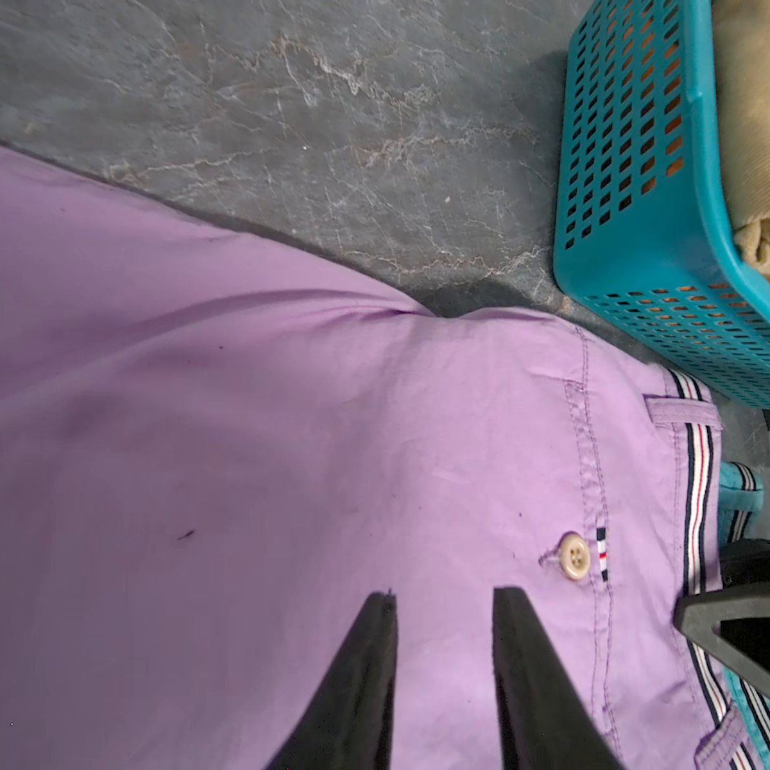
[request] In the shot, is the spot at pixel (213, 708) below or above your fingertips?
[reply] below
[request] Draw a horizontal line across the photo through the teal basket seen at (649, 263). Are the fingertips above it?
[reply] no
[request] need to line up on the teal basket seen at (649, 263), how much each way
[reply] 10.0 cm right, 3.9 cm up
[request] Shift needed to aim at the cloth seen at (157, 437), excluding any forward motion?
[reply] 8.6 cm left, 1.2 cm up
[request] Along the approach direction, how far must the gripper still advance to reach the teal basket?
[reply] 14.3 cm
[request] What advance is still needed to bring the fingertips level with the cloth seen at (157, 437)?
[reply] 4.7 cm
